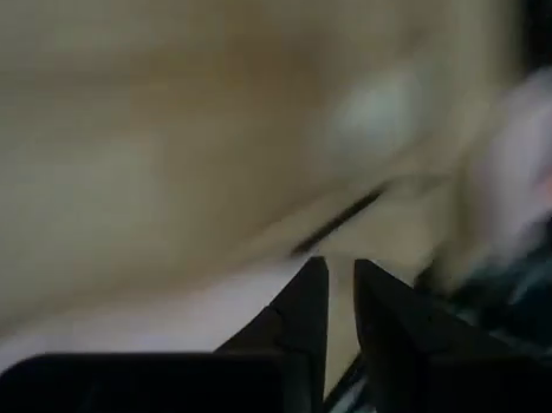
**What's the camera's distance to pixel (168,46)? No need to be exact. Write numbers in words.**
Twenty-four centimetres.

**Which sits in front relative to the camera, pixel (71,13) or pixel (355,87)?**
Pixel (71,13).

**Is pixel (121,249) nearer to the camera than pixel (207,241), or the other way round?**
Pixel (121,249).

**Pixel (121,249) from pixel (355,87), distance? No need to be exact. Write numbers in words.**
Thirty centimetres.

**Pixel (71,157) is how far from the camera? No need to be exact. Write numbers in words.**
Twenty centimetres.

**Please tell me the depth of pixel (138,212) as seen from the camera. No need to be exact. Write numbers in words.**
Twenty-three centimetres.

**How far do you reckon pixel (138,212) is from pixel (71,157)? No need to be exact. Write numbers in words.**
Five centimetres.

